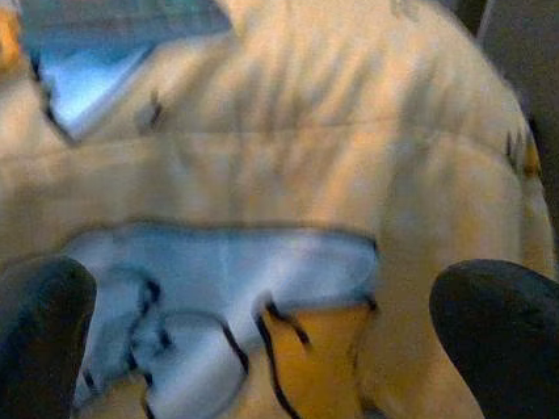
Measure how far pixel 41,40 and pixel 457,225 are from each other.
A: 58 millimeters
B: 103 millimeters
C: 185 millimeters
D: 331 millimeters
D
Let me know whether pixel 270,154 is farther from the camera than 200 millimeters.
A: No
B: Yes
B
how far is pixel 270,154 from pixel 542,217 in real life
A: 174 millimeters
B: 510 millimeters
C: 249 millimeters
D: 356 millimeters
C
From where this photo was taken, how far away is pixel 457,225?
A: 81 millimeters
B: 242 millimeters
C: 140 millimeters
D: 418 millimeters
D
Along the camera's optical axis, how much farther is pixel 458,108 than pixel 3,409?
A: 238 millimeters
B: 352 millimeters
C: 521 millimeters
B
More than 200 millimeters between the camera and pixel 192,220?
A: No
B: Yes
B
Guess how far pixel 542,217 is from the lens.
A: 467 millimeters
B: 325 millimeters
C: 226 millimeters
D: 157 millimeters
A
What's the depth to pixel 41,40?
A: 101 millimeters
B: 353 millimeters
C: 658 millimeters
D: 189 millimeters
B
